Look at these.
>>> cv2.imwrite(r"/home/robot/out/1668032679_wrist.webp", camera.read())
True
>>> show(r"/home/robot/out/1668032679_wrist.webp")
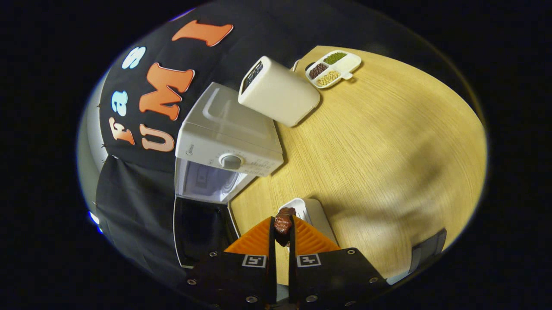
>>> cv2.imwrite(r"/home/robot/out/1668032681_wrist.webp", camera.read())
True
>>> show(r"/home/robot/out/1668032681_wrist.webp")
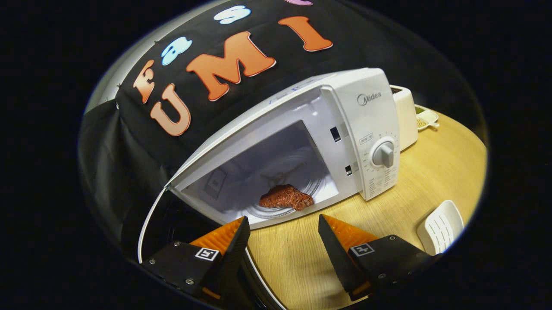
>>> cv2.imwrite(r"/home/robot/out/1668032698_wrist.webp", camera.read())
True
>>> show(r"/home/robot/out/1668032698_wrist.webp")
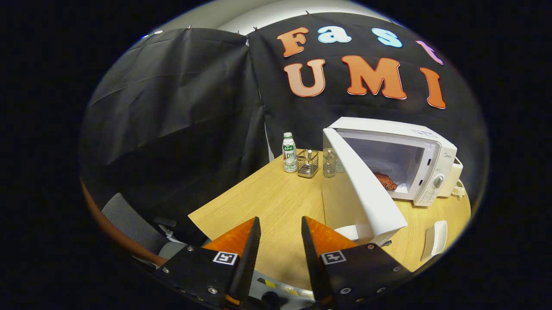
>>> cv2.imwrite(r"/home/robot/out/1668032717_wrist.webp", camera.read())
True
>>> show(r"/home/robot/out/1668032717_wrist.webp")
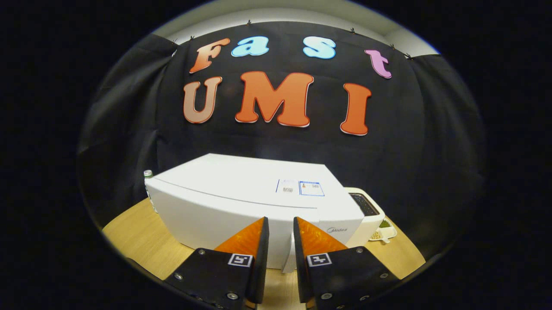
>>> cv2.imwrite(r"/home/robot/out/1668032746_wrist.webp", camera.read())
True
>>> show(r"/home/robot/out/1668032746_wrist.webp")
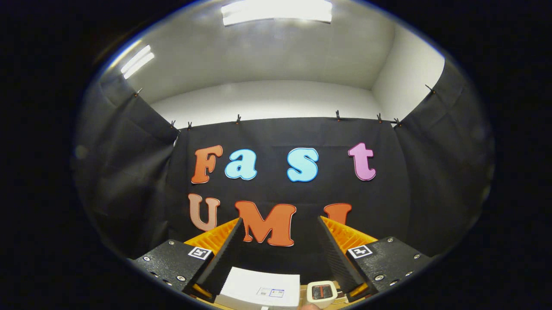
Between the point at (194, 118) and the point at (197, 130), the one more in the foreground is the point at (197, 130).
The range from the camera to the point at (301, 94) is 202.3 centimetres.
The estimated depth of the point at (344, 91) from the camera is 207.2 centimetres.
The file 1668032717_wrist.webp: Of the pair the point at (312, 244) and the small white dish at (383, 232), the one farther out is the small white dish at (383, 232).
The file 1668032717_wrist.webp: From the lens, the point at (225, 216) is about 16.4 centimetres away.
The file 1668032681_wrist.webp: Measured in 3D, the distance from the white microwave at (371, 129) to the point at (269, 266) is 33.4 centimetres.
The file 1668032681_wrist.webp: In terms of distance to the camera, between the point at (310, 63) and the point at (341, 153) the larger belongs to the point at (310, 63).
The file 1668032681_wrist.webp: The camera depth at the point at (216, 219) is 25.9 centimetres.
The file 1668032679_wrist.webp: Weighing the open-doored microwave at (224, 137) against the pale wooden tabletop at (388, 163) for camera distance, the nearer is the pale wooden tabletop.
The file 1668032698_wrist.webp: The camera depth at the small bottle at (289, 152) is 62.2 centimetres.
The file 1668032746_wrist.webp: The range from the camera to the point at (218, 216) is 74.6 centimetres.
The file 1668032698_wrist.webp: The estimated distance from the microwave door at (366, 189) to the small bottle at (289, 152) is 50.1 centimetres.
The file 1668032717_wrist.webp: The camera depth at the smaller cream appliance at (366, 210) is 28.7 centimetres.
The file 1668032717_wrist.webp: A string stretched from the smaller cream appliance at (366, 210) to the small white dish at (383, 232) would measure 20.7 centimetres.
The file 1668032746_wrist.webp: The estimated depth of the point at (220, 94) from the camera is 203.5 centimetres.
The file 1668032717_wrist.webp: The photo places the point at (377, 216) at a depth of 25.8 centimetres.
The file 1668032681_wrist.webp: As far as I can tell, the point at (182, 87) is 48.2 centimetres from the camera.
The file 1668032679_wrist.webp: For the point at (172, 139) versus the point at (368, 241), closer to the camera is the point at (368, 241).
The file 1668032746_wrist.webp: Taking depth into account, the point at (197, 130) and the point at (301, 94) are 169.6 centimetres apart.
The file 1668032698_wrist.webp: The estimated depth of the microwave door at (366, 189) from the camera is 12.9 centimetres.
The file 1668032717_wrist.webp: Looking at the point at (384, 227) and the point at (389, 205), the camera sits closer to the point at (384, 227).
